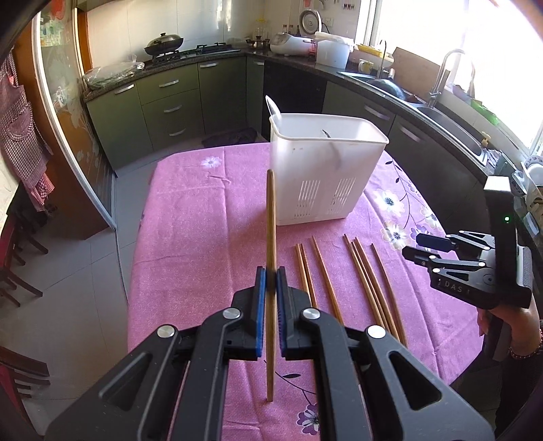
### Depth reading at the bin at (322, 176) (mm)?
The estimated depth of the bin at (322, 176) from the camera is 244 millimetres.

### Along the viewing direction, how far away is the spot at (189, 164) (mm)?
The camera is separated from the spot at (189, 164) by 409 millimetres.

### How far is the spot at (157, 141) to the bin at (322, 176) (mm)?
The actual distance between the spot at (157, 141) and the bin at (322, 176) is close to 1660 millimetres.

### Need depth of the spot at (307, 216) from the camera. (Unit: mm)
Seen from the camera, the spot at (307, 216) lies at a depth of 311 millimetres.

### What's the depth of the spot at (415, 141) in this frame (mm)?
The camera sees the spot at (415, 141) at a depth of 598 millimetres.

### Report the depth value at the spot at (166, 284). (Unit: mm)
From the viewpoint of this photo, the spot at (166, 284) is 253 millimetres away.

